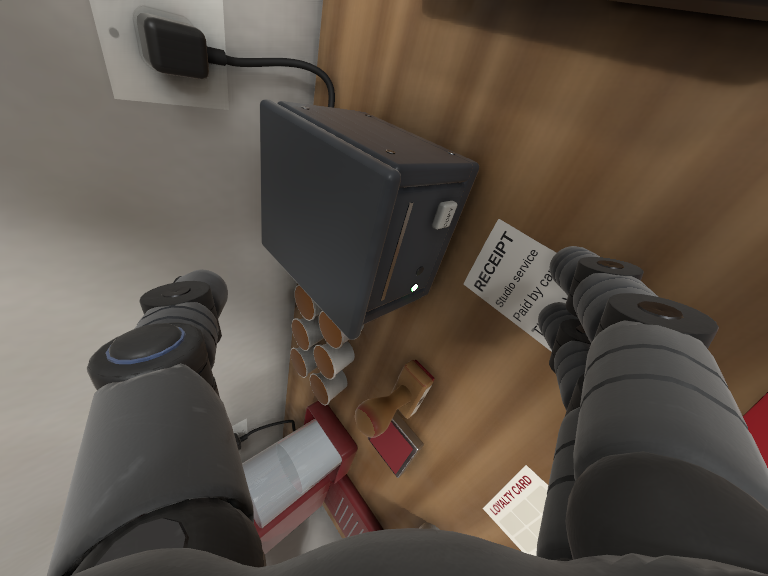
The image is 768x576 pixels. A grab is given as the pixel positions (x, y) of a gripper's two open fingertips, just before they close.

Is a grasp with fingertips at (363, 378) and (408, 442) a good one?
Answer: Yes

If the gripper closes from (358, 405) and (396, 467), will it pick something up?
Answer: No

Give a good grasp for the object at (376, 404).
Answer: [[367, 389], [404, 432]]

